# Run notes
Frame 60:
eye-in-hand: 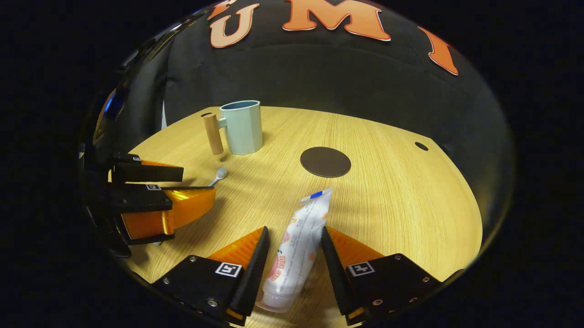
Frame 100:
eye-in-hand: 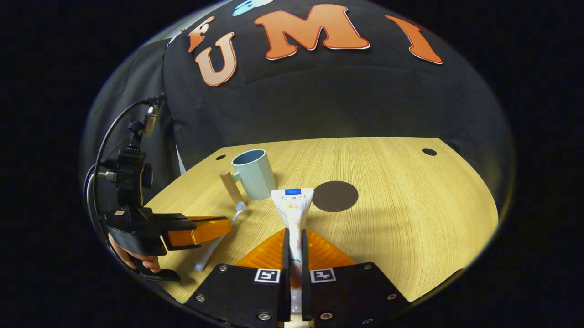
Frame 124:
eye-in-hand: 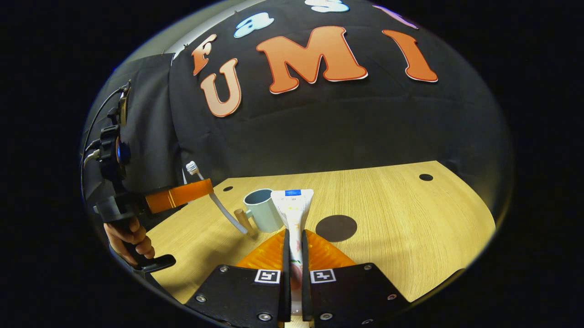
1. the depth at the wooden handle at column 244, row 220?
10.0 inches.
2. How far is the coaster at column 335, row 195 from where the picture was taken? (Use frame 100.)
10.2 inches.
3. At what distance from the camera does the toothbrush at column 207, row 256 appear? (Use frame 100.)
6.4 inches.
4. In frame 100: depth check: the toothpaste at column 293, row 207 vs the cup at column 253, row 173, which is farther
The cup.
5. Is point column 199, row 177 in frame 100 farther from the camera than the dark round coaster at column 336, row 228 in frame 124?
Yes.
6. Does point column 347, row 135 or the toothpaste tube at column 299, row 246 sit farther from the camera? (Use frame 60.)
Point column 347, row 135.
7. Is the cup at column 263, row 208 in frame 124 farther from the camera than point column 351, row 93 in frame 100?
No.
